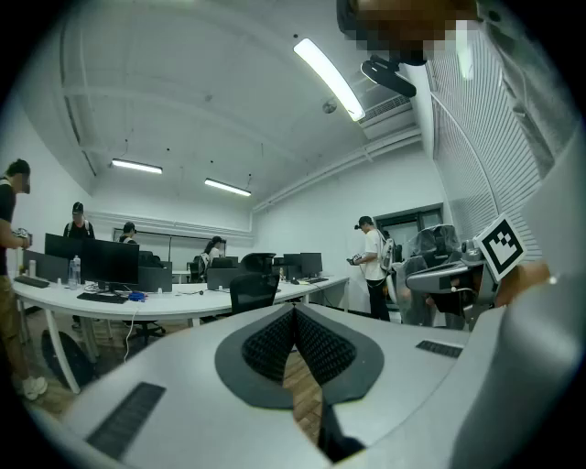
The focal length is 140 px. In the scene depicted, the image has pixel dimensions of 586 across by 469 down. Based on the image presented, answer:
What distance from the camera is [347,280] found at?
8.136ft

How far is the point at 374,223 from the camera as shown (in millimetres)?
2354

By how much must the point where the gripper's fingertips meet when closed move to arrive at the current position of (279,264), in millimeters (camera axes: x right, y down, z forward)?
(-287, 563, 2877)

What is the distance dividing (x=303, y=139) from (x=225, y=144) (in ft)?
5.575

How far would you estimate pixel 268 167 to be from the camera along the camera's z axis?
3452mm

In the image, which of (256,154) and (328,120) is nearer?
(328,120)

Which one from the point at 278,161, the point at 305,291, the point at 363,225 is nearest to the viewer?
the point at 305,291

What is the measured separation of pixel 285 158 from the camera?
3136 millimetres

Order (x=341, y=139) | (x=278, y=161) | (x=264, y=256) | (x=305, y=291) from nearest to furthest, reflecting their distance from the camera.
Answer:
(x=264, y=256), (x=305, y=291), (x=341, y=139), (x=278, y=161)

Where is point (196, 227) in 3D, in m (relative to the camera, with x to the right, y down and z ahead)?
(-2.853, -0.256, 3.637)

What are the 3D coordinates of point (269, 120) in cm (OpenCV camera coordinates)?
(-42.1, -214.2, 210.4)

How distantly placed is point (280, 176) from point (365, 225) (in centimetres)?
287.2

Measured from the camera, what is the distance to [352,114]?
1393 millimetres

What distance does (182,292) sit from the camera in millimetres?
1165

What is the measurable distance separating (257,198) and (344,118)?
3883 millimetres

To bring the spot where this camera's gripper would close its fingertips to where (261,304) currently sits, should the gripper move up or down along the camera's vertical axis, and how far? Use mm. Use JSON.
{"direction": "down", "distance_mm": 518}

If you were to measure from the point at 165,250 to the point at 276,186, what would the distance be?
4.064 meters

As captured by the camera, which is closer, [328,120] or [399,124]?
[399,124]

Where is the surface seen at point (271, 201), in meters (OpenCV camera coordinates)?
(-0.656, -1.073, 4.231)

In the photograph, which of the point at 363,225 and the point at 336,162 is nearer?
the point at 363,225

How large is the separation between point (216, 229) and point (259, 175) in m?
2.135

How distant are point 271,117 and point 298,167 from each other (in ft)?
5.143

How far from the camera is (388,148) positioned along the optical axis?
185.7 cm

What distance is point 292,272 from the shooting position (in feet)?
7.481

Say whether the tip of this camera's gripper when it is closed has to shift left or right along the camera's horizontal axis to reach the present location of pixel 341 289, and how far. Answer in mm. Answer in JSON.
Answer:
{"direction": "right", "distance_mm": 965}

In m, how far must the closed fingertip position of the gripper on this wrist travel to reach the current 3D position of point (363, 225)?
2.174

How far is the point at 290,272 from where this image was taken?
2255mm
